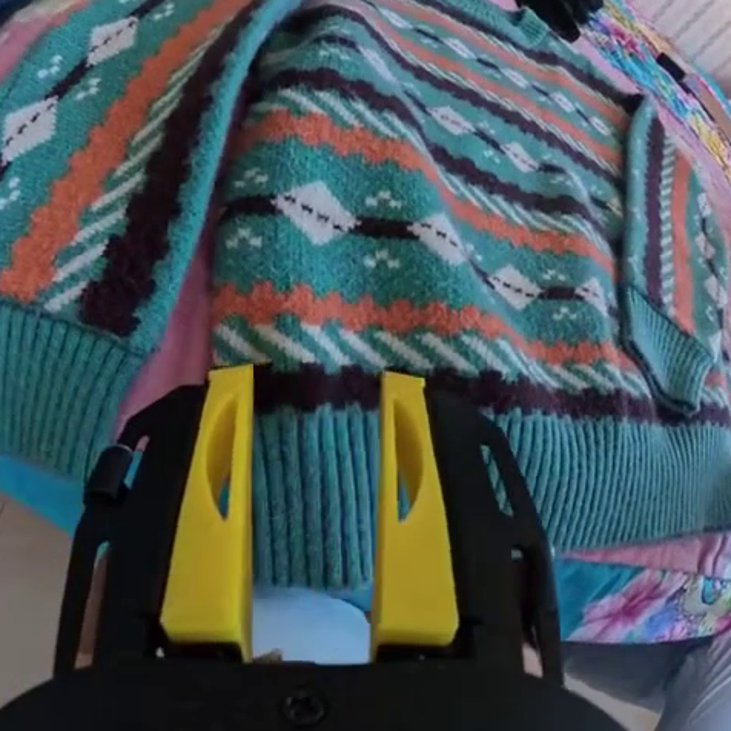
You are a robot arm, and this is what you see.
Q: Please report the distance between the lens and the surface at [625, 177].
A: About 36.6 cm.
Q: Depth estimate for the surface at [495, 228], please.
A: About 25.4 cm.
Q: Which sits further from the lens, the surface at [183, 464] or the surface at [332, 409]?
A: The surface at [332, 409].
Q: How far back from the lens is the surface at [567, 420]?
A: About 22.6 cm.
